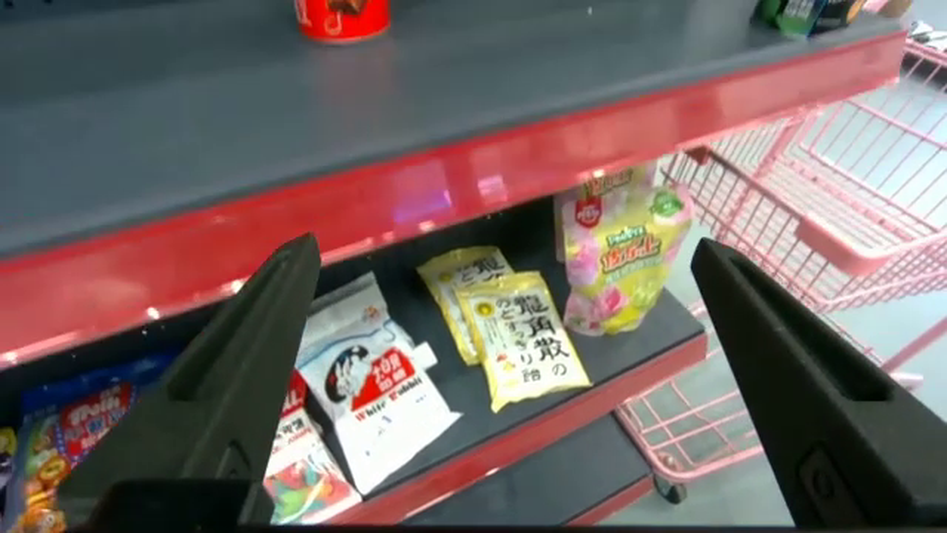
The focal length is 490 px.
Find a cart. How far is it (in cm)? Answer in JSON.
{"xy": [847, 259], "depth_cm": 51.6}
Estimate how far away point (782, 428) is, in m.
0.089
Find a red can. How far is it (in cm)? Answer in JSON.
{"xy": [336, 21], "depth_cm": 33.7}
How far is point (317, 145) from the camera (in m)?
0.248
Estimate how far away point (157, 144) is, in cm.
25.3
